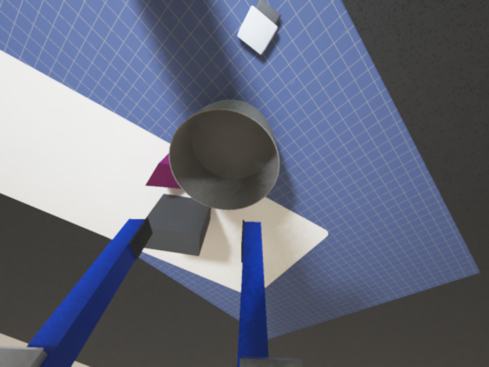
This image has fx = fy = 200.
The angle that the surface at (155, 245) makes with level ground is 0°.
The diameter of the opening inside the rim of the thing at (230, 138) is 11.8 centimetres.
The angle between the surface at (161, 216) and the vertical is 0°.
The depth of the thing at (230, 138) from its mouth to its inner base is 7.1 centimetres.
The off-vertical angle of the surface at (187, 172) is 1°.
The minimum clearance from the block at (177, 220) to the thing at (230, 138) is 5.3 centimetres.
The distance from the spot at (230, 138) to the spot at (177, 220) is 14.1 centimetres.
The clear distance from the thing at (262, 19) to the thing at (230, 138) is 5.3 centimetres.
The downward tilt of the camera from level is 59°.
